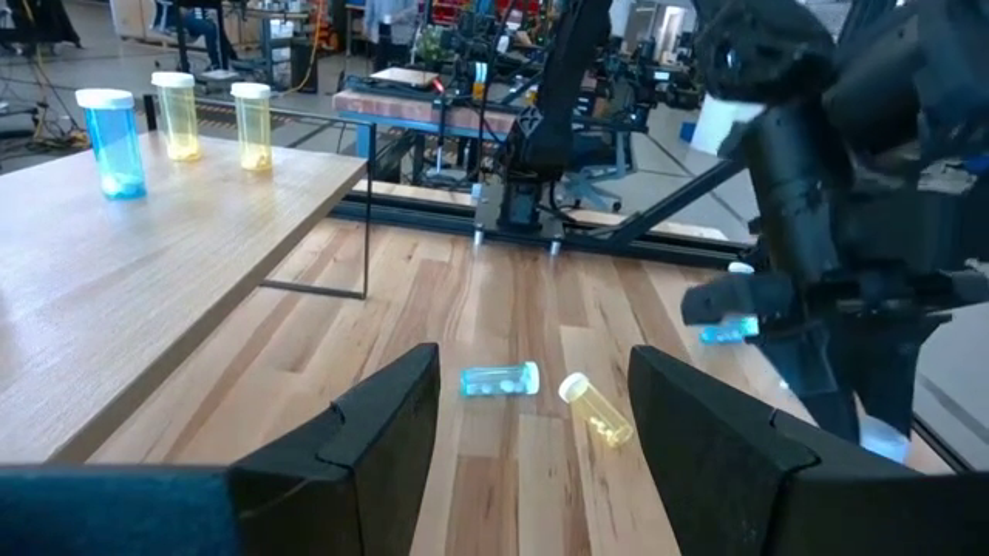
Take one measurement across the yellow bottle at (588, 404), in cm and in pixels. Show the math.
True size ≈ 6.6 cm
Edges: (564, 379), (623, 440)
Size in pixels = sqrt((623 - 564)^2 + (440 - 379)^2) = 85 px
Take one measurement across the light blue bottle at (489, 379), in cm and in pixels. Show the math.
True size ≈ 6.4 cm
Edges: (460, 380), (538, 378)
Size in pixels = sqrt((538 - 460)^2 + (380 - 378)^2) = 78 px
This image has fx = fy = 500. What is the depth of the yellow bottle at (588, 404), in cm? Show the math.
Distance from the camera = focal length * true size / size in pixels = 500 * 6.6 / 85 = 38.8 cm
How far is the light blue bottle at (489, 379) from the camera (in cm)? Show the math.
Distance from the camera = focal length * true size / size in pixels = 500 * 6.4 / 78 = 41.0 cm
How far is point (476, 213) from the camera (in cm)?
71.5
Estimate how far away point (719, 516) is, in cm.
7.3
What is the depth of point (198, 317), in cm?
21.4
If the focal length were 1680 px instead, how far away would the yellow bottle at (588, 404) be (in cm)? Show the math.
Distance from the camera = focal length * true size / size in pixels = 1680 * 6.6 / 85 = 130.4 cm
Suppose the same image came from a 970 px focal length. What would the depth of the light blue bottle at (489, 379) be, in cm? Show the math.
Distance from the camera = focal length * true size / size in pixels = 970 * 6.4 / 78 = 79.6 cm
